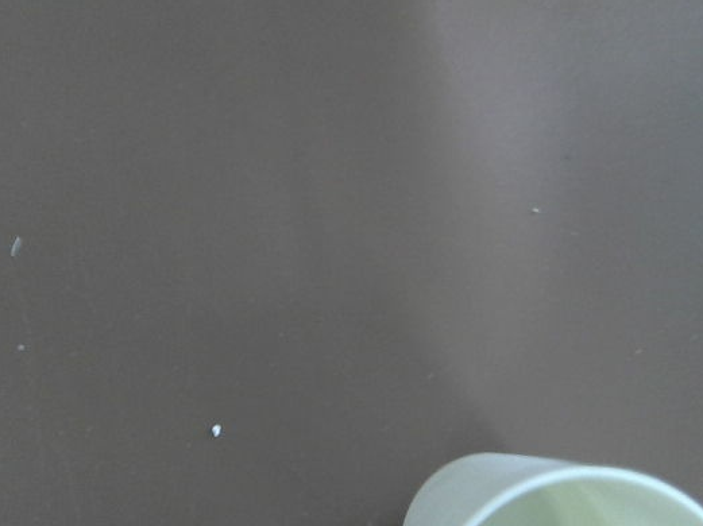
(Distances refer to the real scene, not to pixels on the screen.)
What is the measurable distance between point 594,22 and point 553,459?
0.164 m

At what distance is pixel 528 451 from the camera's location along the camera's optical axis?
219 mm

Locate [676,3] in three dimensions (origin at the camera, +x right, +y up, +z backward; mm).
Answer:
(125, 100, -239)

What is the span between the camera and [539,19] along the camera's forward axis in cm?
24.0

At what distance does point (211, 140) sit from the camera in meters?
0.235

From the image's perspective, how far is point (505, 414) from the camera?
0.723 ft

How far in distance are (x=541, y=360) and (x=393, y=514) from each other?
7.5 cm

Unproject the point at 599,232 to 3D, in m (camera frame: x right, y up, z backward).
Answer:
(0.091, 0.011, -0.228)

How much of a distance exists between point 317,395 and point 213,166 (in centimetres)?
9.2

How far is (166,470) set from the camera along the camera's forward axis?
220 mm

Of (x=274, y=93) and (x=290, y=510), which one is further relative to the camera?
(x=274, y=93)

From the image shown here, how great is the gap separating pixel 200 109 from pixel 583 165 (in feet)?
0.474

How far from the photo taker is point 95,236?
0.759 ft

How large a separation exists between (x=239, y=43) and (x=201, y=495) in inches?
6.54

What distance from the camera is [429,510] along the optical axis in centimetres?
20.9

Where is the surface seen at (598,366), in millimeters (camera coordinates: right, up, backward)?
(88, -37, -222)

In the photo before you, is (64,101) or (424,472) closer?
(424,472)

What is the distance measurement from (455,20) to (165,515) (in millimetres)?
210

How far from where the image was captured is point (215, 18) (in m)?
0.242

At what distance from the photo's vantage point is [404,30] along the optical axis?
0.788 feet
